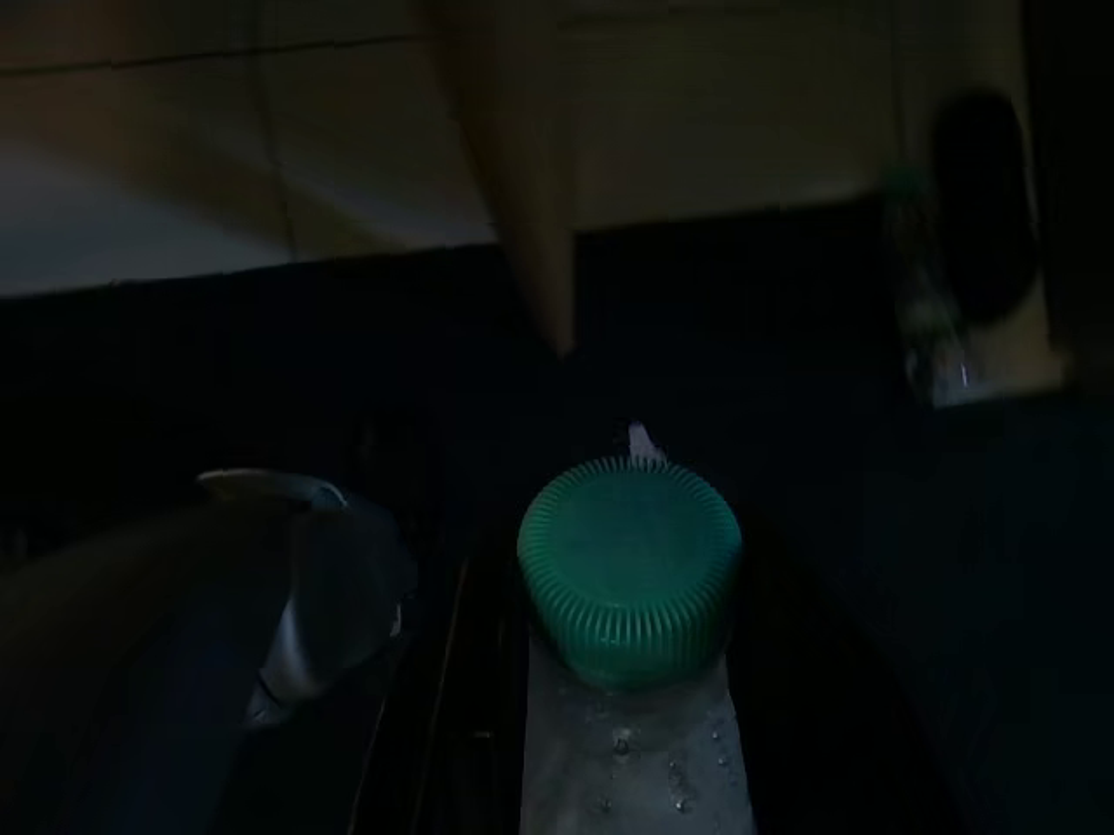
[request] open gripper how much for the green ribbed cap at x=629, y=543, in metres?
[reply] 0.025 metres
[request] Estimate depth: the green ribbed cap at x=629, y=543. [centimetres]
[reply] 8.5 centimetres
